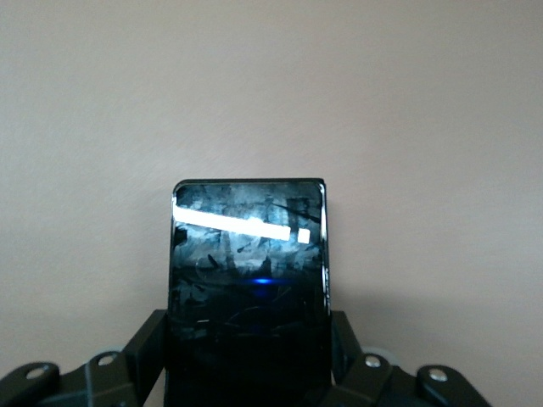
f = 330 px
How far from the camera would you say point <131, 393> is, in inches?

3.5 inches

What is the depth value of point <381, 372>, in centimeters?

10.5 centimeters

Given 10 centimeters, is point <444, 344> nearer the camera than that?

nope

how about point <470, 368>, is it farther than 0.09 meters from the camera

yep

